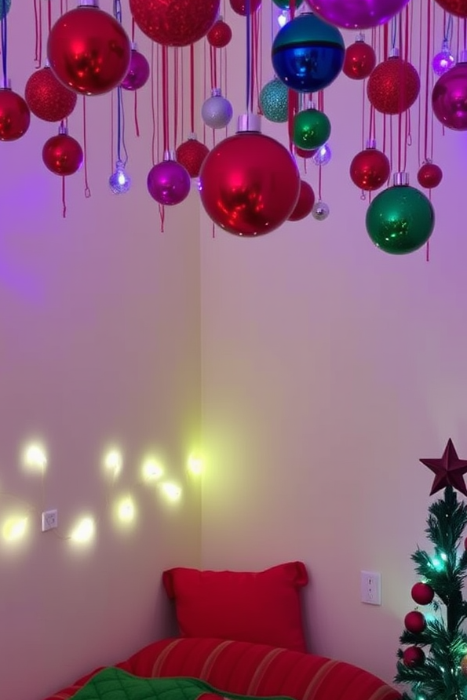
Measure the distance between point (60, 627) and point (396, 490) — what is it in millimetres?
1172

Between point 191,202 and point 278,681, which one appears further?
point 191,202

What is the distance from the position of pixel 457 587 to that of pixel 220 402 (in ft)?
3.88

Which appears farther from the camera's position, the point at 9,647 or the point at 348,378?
the point at 348,378

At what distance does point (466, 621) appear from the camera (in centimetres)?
273

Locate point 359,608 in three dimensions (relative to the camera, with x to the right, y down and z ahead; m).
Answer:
(0.43, 0.88, 2.96)

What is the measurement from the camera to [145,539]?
308 cm

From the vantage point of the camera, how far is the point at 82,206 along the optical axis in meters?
2.85

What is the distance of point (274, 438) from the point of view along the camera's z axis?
3160mm

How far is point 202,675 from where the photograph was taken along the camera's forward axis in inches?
108

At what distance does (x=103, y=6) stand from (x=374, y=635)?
7.51ft

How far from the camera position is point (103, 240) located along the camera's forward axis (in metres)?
2.92

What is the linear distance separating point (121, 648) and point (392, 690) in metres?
0.93

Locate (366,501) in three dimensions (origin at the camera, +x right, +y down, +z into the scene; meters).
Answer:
(0.45, 0.51, 2.95)

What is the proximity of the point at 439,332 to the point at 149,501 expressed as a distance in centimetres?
115

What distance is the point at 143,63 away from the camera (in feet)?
4.86

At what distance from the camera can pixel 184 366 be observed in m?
3.29

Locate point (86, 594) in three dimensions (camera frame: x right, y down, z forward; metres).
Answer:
(-0.48, 0.79, 2.81)

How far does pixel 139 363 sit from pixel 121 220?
19.1 inches

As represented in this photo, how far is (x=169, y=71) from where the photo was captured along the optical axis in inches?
128
